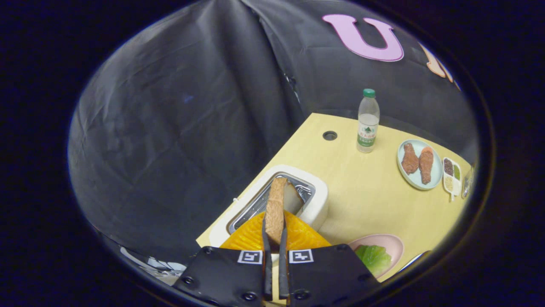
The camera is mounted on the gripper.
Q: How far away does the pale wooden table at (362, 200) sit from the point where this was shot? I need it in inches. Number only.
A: 11.7
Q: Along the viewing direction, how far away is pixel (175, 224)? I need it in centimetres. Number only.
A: 47.6
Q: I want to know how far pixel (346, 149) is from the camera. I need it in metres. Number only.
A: 0.437
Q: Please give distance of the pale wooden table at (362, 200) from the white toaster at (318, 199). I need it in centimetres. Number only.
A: 20.9
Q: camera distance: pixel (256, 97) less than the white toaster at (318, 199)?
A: no
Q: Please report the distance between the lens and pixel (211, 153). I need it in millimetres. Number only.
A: 544
